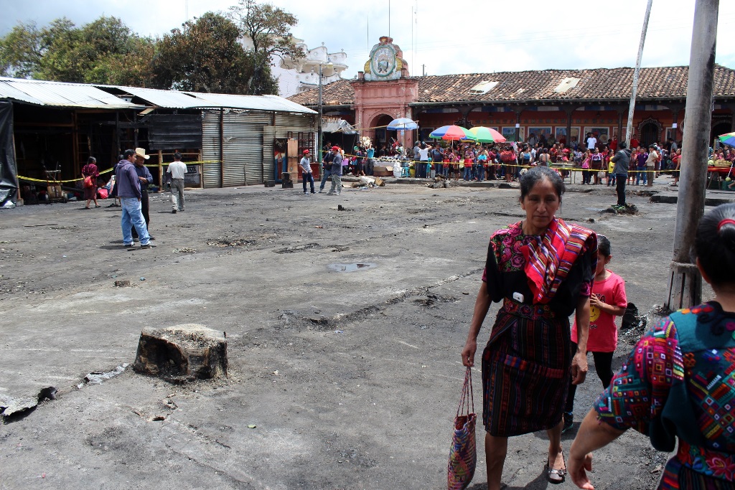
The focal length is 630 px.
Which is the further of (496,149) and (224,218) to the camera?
(496,149)

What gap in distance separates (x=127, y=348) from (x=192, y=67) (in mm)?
34055

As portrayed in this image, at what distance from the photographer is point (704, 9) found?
5988 millimetres

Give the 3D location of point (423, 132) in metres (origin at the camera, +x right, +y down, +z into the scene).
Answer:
(3.50, -7.08, 39.62)

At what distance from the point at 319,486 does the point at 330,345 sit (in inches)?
92.2

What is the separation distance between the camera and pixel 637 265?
31.7 ft

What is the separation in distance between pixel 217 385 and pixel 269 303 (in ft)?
8.11

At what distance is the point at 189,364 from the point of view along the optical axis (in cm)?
477

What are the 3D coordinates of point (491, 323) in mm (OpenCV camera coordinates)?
(1275, 813, 6492)

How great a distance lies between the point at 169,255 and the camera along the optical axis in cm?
1025

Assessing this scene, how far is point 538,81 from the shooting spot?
1447 inches

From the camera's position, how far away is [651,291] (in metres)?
7.98

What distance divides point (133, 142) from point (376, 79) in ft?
63.8

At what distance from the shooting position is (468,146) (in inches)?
1235

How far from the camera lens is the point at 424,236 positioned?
12.3 m

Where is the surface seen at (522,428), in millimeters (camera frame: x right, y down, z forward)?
(739, 878, 3014)

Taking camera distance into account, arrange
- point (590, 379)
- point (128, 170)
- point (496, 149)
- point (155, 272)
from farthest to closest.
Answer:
point (496, 149)
point (128, 170)
point (155, 272)
point (590, 379)

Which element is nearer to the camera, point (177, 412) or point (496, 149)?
point (177, 412)

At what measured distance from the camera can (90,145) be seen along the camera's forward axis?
22.0 m

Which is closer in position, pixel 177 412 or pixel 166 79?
pixel 177 412

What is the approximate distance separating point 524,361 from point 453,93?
3668 cm

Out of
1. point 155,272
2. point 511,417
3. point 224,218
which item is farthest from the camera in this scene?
point 224,218

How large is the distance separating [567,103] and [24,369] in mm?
32589
